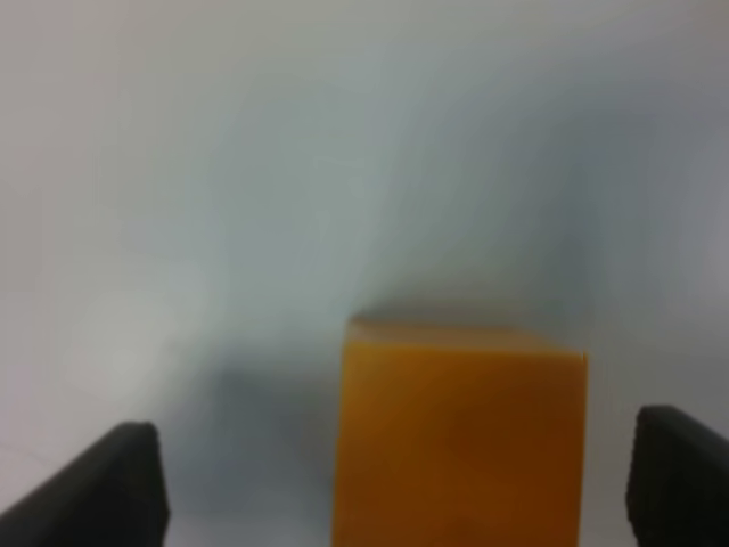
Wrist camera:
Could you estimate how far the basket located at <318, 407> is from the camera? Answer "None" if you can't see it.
None
Point <54, 223> and point <679, 161>: distance?
133 mm
